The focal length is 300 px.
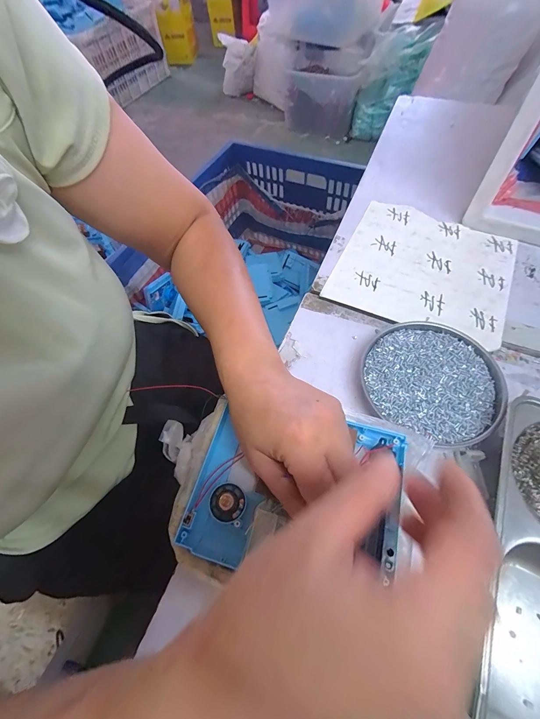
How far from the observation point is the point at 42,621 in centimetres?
64.4

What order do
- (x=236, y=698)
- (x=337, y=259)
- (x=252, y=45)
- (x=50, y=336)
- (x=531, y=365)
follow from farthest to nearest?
(x=252, y=45) > (x=337, y=259) > (x=531, y=365) > (x=50, y=336) > (x=236, y=698)

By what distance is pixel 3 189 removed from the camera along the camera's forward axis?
0.15m

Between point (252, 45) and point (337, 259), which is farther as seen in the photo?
point (252, 45)

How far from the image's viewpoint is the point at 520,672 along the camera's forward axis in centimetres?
21.2

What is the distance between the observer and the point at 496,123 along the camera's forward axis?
592mm

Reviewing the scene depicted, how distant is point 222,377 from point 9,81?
21.4cm

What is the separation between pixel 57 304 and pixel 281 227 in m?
1.19

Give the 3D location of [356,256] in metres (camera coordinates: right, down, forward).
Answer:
(0.121, -0.144, 0.419)

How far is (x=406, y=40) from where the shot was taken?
1.54 meters

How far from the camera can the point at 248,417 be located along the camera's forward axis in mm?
214

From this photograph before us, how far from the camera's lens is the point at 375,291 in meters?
0.39

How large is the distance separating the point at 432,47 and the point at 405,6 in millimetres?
594

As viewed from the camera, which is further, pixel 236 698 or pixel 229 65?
pixel 229 65

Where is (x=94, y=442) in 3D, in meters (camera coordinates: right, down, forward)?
(-0.174, 0.082, 0.296)

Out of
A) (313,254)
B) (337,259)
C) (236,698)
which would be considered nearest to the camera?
(236,698)

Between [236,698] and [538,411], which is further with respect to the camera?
[538,411]

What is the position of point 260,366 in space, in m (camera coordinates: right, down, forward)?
(-0.008, 0.006, 0.244)

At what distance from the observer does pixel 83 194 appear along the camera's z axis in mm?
242

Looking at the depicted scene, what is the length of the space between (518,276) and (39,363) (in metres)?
0.53

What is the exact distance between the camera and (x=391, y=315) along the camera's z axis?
0.36m

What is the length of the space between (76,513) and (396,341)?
387mm

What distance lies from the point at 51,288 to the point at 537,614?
1.392ft
